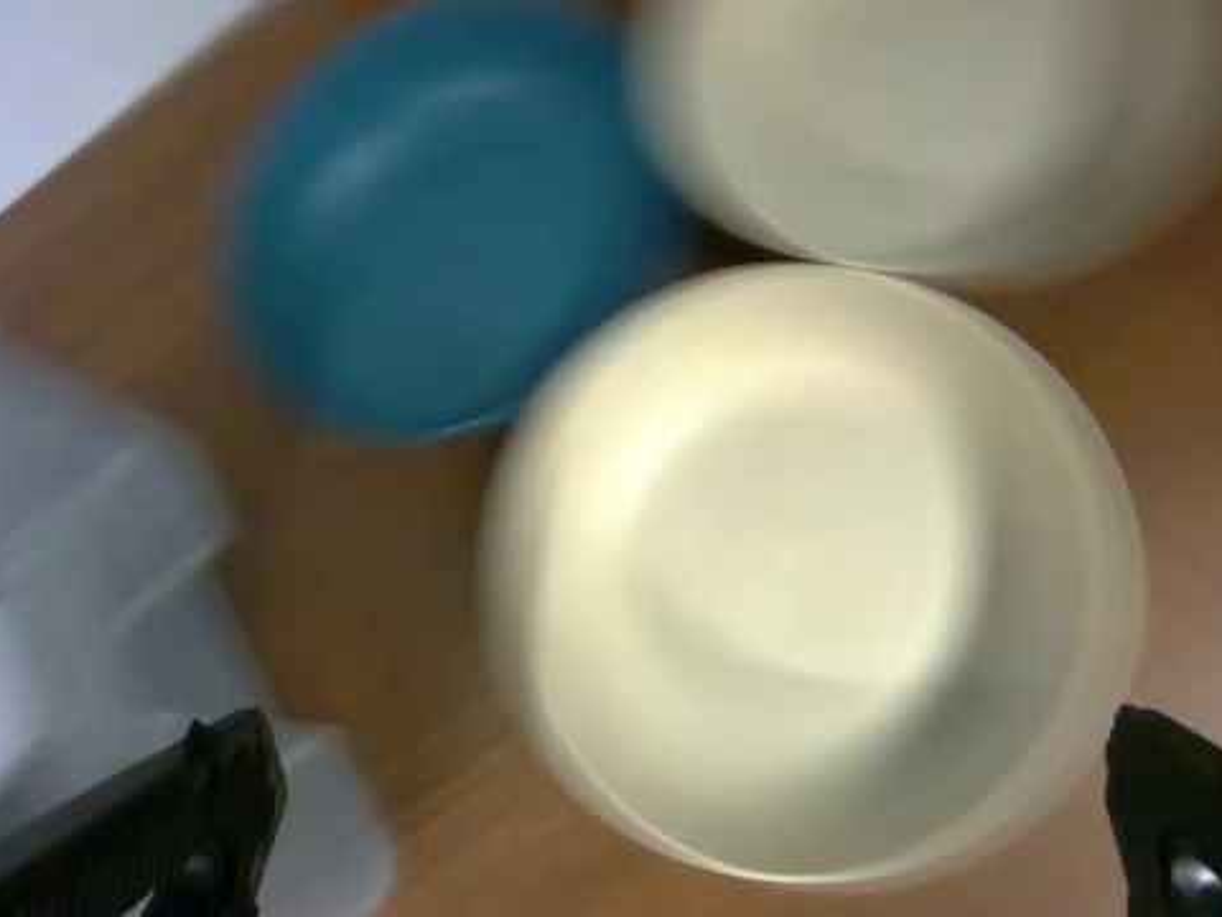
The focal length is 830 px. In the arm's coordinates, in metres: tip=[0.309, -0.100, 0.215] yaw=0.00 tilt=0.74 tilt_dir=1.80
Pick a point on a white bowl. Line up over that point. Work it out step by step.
White bowl: pixel (815, 538)
Going straight down, the gripper lands at: (800, 719)
Offset right in the picture ≈ 0.009 m
Offset up in the picture ≈ 0.067 m
Picture right, in the arm's axes = (cos(yaw), sin(yaw)) = (cos(0.00), sin(0.00)) = (1.000, 0.000)
Picture up, in the arm's axes = (-sin(yaw), cos(yaw)) = (0.000, 1.000)
Move = offset right × picture right + offset up × picture up = 0.009 × (1.000, 0.000) + 0.067 × (0.000, 1.000) = (0.009, 0.067) m
Goal = tip + move = (0.309, -0.100) + (0.009, 0.067) = (0.318, -0.033) m
Distance to move = √(0.009² + 0.067²) = 0.068 m
Already lined up (within 0.02 m)? 0.068 ≥ 0.02, so no
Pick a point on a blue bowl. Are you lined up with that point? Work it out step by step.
Blue bowl: pixel (459, 217)
Going straight down, the gripper lands at: (800, 719)
Offset right in the picture ≈ -0.149 m
Offset up in the picture ≈ 0.223 m
Picture right, in the arm's axes = (cos(yaw), sin(yaw)) = (cos(0.00), sin(0.00)) = (1.000, 0.000)
Picture up, in the arm's axes = (-sin(yaw), cos(yaw)) = (0.000, 1.000)
Move = offset right × picture right + offset up × picture up = -0.149 × (1.000, 0.000) + 0.223 × (0.000, 1.000) = (-0.149, 0.223) m
Goal = tip + move = (0.309, -0.100) + (-0.149, 0.223) = (0.160, 0.123) m
Distance to move = √((-0.149)² + 0.223²) = 0.268 m
Lined up (within 0.02 m)? 0.268 ≥ 0.02, so no
